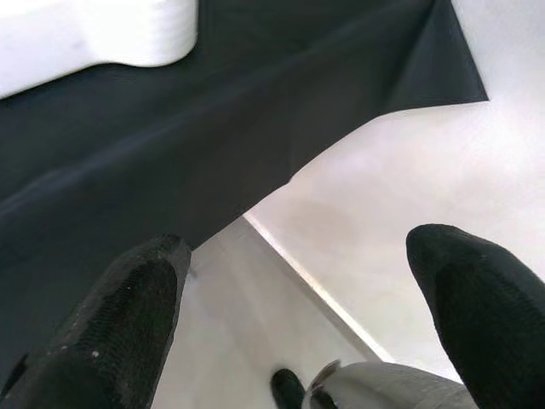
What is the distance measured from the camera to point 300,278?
2.723ft

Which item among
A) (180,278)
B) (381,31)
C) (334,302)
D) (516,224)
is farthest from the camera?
(334,302)

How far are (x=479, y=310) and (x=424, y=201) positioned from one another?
1.357ft

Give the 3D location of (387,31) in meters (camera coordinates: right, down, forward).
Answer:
(0.091, -0.147, 0.293)

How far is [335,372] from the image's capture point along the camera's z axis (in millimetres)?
398

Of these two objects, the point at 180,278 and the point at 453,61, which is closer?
the point at 180,278

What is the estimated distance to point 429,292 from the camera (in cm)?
8.9

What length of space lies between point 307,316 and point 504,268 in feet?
2.704

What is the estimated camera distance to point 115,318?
0.209 ft

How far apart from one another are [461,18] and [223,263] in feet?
2.374

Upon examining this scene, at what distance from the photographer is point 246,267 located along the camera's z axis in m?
0.891

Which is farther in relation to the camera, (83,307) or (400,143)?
(400,143)

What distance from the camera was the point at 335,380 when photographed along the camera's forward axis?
0.382 metres

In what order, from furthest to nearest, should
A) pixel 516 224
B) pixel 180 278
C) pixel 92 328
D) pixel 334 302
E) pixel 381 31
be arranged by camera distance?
pixel 334 302 → pixel 516 224 → pixel 381 31 → pixel 180 278 → pixel 92 328

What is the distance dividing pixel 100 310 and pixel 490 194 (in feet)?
1.390

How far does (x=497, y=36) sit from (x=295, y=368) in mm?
732

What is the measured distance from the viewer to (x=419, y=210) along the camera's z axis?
469mm

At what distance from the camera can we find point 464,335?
7.4 cm

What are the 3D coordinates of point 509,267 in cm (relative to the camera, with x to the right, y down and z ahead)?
(4.7, 1.2, 7.2)

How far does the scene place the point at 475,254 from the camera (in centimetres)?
7.7

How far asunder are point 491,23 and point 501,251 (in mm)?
306

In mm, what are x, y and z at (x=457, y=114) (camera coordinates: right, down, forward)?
(185, -96, 362)

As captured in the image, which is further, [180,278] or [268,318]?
[268,318]
